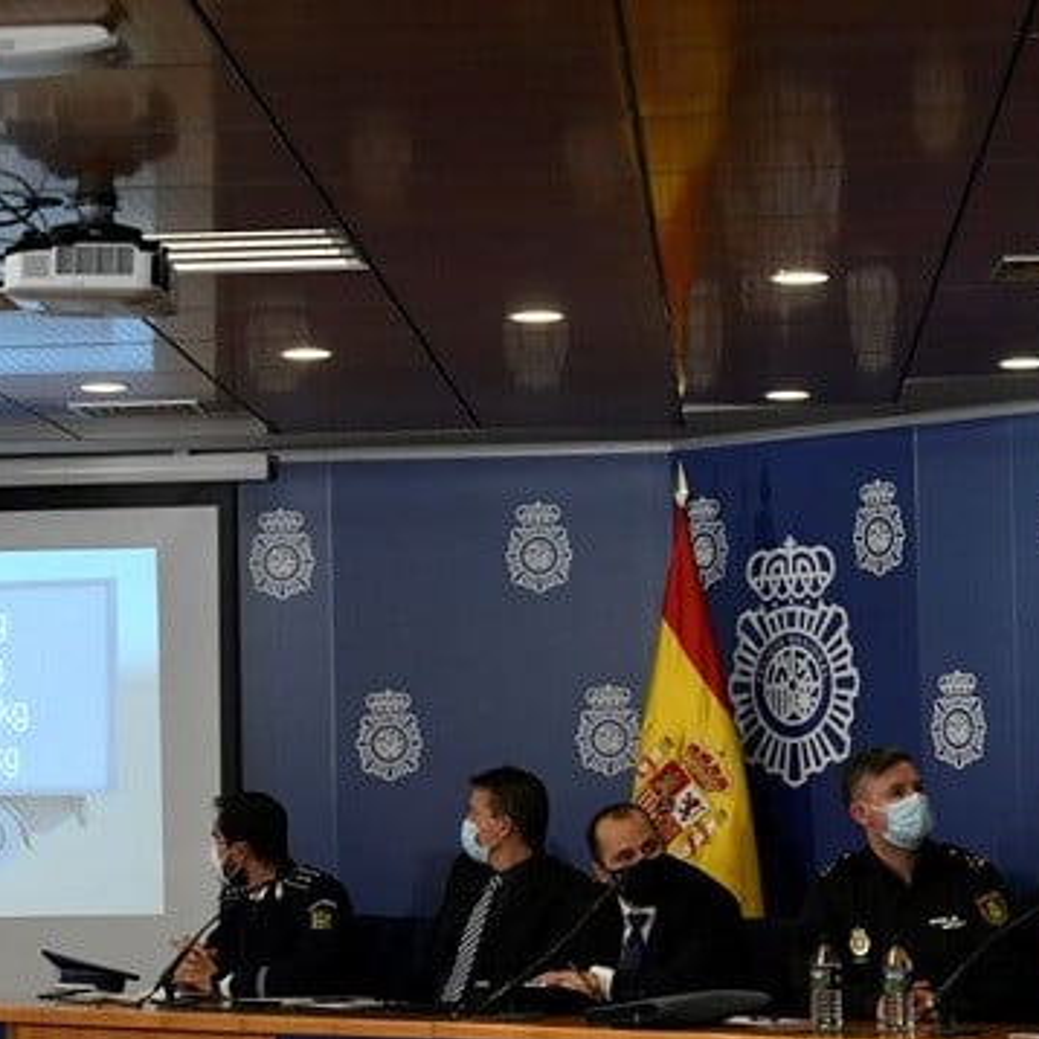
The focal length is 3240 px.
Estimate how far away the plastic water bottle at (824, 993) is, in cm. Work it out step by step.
Endpoints: (823, 941), (826, 1034)
True size ≈ 21.2 cm
Size in pixels = sqrt((826 - 823)^2 + (1034 - 941)^2) = 93 px
Distance from the camera = focal length * true size / size in pixels = 3240 * 21.2 / 93 = 738.6 cm
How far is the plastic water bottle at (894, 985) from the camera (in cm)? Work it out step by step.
Endpoints: (897, 946), (896, 1036)
True size ≈ 20.2 cm
Size in pixels = sqrt((897 - 896)^2 + (1036 - 946)^2) = 90 px
Distance from the camera = focal length * true size / size in pixels = 3240 * 20.2 / 90 = 727.2 cm
